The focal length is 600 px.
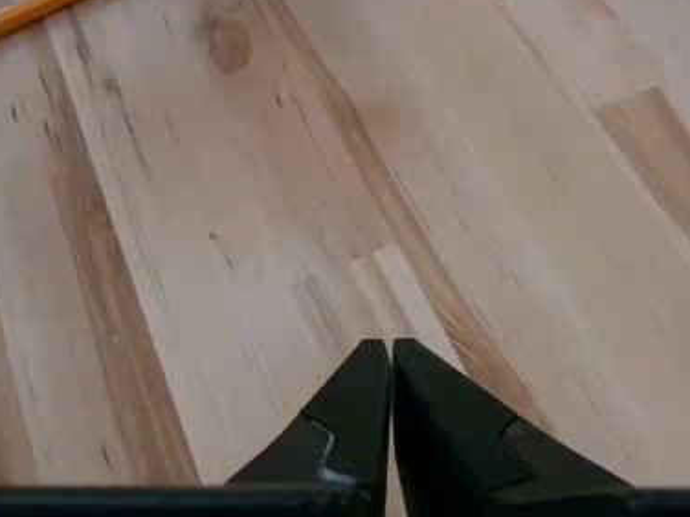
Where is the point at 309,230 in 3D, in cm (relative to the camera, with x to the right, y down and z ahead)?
(-1.3, -1.0, 21.0)

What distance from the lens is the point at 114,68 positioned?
0.239 meters

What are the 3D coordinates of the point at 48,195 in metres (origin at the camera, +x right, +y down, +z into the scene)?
(-0.107, -0.023, 0.215)

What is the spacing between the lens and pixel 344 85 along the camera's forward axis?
23.6cm

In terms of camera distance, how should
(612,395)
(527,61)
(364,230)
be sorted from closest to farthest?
(612,395) → (364,230) → (527,61)

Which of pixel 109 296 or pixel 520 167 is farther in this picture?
pixel 520 167

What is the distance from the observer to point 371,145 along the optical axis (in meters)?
0.224

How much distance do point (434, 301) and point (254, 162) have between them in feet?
0.275

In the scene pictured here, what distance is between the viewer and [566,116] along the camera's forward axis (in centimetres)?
23.0

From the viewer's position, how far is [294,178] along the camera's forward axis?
0.219 metres

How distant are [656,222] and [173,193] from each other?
0.571 feet

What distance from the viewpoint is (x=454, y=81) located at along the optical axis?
0.237 metres

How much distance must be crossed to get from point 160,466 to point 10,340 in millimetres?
67

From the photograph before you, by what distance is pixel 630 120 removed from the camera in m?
0.230

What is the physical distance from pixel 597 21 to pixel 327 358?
0.183 metres

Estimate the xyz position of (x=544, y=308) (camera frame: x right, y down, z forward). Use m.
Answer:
(0.067, 0.017, 0.199)

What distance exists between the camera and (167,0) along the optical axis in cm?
25.3

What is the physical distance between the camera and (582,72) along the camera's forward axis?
0.785 feet

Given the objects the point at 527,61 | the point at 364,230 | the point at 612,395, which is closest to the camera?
the point at 612,395

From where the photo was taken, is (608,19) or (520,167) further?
(608,19)

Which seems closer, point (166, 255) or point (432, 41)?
point (166, 255)

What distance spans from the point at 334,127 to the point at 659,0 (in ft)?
0.508

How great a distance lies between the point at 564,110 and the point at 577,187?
34 mm
